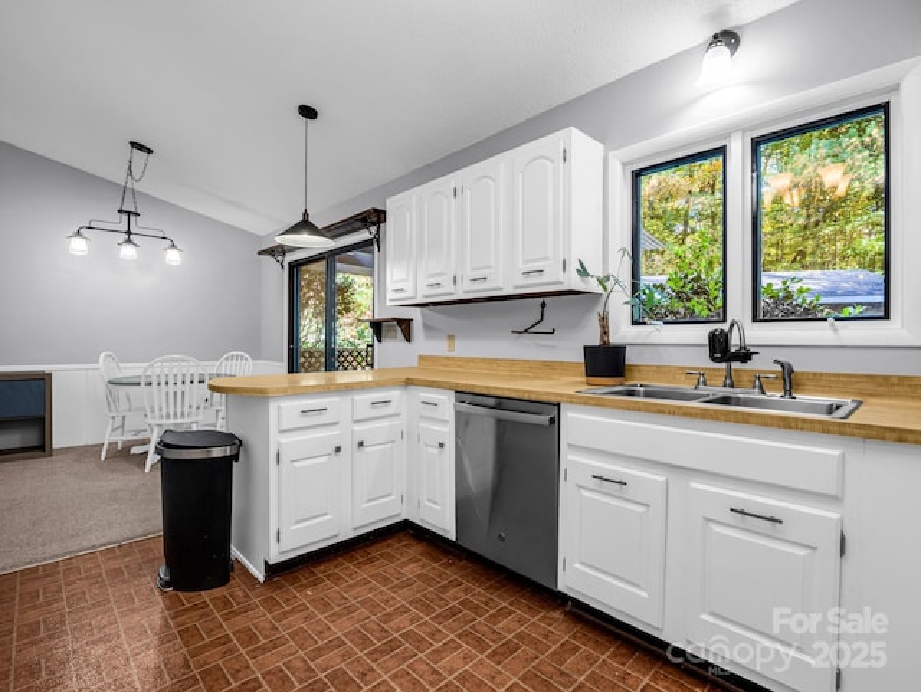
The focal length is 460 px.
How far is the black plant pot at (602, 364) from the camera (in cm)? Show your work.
Edge pixels: (583, 364), (625, 364)
Physical size ≈ 20.8 cm
Size in pixels = 625 - 583 = 42 px
Distance from the camera = focal length * physical size / size in pixels = 460 * 20.8 / 42 = 227.8 cm
